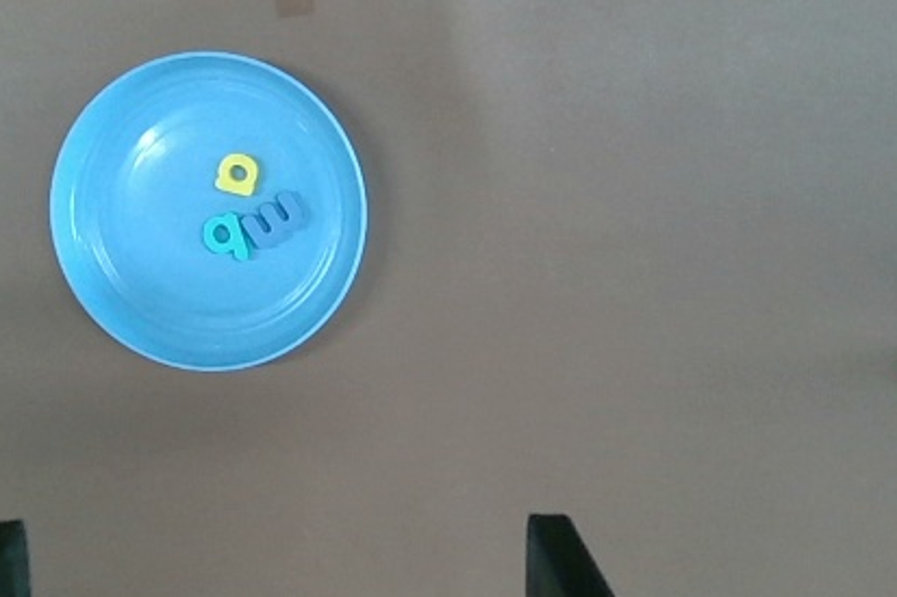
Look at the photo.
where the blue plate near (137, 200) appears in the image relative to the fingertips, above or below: Above.
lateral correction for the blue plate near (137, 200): Left.
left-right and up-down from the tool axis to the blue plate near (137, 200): Left: 0.117 metres; up: 0.039 metres.
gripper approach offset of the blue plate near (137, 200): 0.381 metres.
